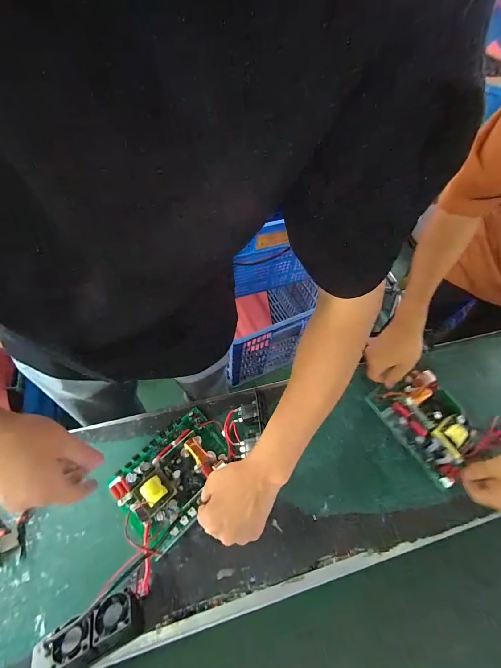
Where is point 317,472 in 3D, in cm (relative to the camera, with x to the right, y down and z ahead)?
(10.2, 21.2, 44.9)

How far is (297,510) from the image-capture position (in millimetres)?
426

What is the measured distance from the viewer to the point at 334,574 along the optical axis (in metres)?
0.390

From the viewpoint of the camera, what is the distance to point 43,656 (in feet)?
1.037

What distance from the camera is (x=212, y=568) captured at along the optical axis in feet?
1.280

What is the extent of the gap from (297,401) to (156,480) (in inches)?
9.23

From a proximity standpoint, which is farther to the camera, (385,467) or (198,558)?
(385,467)

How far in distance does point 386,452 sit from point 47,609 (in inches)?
19.26

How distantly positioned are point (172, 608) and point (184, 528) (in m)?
0.084

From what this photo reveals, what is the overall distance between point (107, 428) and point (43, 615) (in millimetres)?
222

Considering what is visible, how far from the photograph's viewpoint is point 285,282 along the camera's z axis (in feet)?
1.518

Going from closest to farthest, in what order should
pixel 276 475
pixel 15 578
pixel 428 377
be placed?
pixel 276 475 < pixel 15 578 < pixel 428 377

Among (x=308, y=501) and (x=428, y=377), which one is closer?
(x=308, y=501)

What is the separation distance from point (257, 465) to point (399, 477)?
23.7 centimetres

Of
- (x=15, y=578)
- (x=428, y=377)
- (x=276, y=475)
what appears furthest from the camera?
(x=428, y=377)

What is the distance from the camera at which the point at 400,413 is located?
45.4 cm

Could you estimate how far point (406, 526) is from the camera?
0.412 metres

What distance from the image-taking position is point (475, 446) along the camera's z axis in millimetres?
420

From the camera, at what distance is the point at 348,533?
0.411m

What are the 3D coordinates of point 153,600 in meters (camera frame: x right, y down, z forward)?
(-0.120, 0.332, 0.367)

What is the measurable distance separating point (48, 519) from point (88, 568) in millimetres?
86

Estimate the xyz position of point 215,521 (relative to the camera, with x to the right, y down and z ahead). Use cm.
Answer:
(-4.1, 21.7, 34.2)

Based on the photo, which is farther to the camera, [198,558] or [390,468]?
[390,468]
